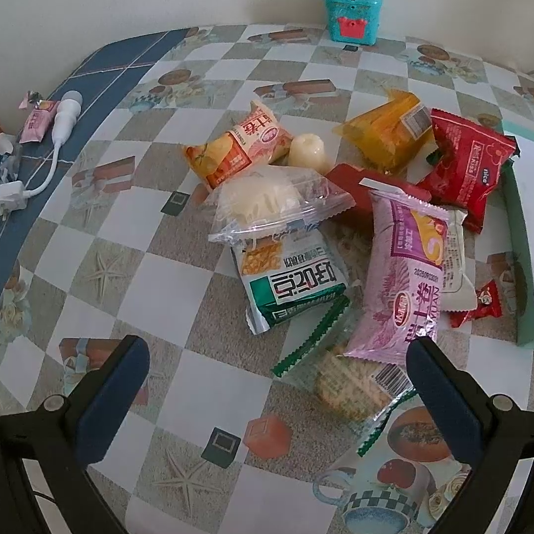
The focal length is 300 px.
> For the teal tin at [352, 4] to reach the green packet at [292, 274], which depth direction relative to the camera is needed: farther or closer?
closer
> On screen, must the teal tin at [352, 4] move down or up to reach the green packet?
down
> Give the horizontal direction the teal tin at [352, 4] has to move in to be centred in the image.
left
> Is the green packet narrow enough to go between the gripper's fingers at their full opening of 10 centimetres?
yes
